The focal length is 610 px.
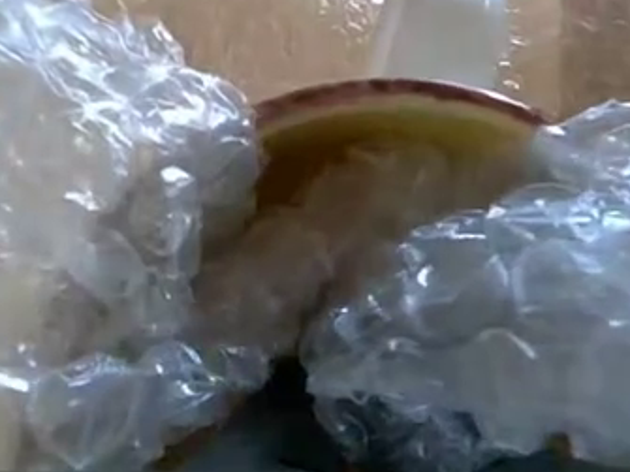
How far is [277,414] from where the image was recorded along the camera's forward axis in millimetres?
69

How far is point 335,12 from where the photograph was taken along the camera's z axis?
17.7cm

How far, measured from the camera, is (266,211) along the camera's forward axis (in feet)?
0.359

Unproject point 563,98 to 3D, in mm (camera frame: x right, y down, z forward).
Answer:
(78, -43, 195)

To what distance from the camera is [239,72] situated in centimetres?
16.9

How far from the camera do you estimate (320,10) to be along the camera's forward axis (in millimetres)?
176

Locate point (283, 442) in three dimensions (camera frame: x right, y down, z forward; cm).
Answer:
(-0.3, 2.1, 6.3)

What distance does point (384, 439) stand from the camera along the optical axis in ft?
0.250

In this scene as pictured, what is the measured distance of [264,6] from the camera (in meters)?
0.172

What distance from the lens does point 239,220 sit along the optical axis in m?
0.109

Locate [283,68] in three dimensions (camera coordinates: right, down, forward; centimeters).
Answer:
(-0.9, -4.7, 17.2)

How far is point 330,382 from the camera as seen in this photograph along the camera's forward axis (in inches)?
3.09
